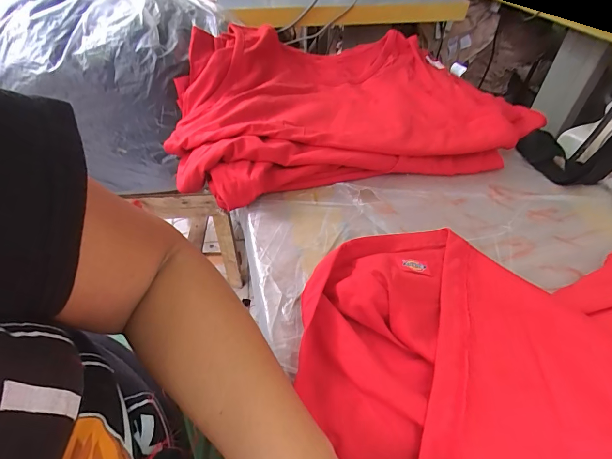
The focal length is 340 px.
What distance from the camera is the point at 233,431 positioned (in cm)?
20.9

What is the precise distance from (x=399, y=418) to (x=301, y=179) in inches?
11.95

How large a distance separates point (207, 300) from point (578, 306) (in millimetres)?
347

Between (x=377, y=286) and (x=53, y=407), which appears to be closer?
(x=53, y=407)

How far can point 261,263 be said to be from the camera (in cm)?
37.9

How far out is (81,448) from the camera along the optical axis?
0.192 m

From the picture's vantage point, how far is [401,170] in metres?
0.495

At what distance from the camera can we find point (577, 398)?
0.276 metres

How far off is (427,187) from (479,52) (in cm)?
88.5

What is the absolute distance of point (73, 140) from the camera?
177 mm

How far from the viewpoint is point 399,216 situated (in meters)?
0.439

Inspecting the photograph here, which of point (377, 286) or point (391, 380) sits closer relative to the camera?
point (391, 380)

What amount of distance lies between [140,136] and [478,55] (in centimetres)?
105.2

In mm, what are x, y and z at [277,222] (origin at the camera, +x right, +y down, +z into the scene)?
(-35, -9, 423)

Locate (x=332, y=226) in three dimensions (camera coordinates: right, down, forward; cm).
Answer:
(3.2, -0.3, 42.0)

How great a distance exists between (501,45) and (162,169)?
44.73 inches

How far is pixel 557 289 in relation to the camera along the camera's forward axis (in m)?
0.362

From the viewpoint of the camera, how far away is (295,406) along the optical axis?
22.5cm

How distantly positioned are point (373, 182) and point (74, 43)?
1.741 feet

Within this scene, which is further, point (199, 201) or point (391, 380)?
point (199, 201)

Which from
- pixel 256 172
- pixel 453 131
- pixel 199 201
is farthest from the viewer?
pixel 199 201

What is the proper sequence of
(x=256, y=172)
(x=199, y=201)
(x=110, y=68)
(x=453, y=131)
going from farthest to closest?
(x=199, y=201), (x=110, y=68), (x=453, y=131), (x=256, y=172)

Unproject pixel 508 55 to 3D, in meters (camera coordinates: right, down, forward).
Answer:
(0.691, -0.595, 1.179)
